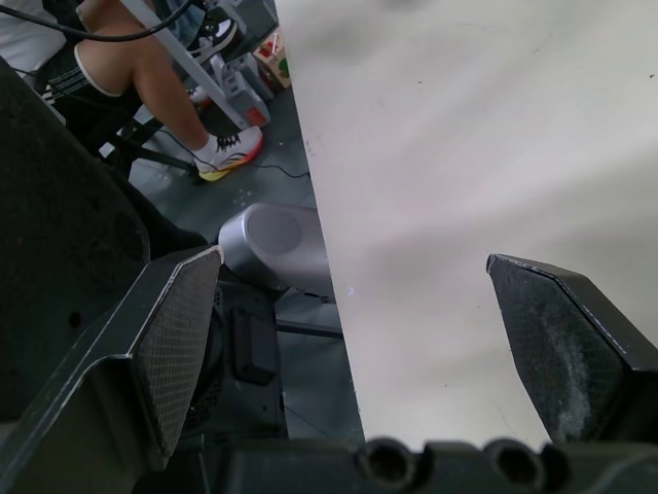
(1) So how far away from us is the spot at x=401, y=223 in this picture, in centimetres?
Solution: 18.5 centimetres.
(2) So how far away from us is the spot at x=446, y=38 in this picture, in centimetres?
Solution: 21.6 centimetres.
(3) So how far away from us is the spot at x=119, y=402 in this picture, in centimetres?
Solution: 6.2 centimetres.
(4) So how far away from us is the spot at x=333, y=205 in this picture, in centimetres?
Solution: 21.1 centimetres.
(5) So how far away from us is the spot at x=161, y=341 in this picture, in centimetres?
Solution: 6.8 centimetres.
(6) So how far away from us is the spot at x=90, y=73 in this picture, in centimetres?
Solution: 108.9 centimetres.
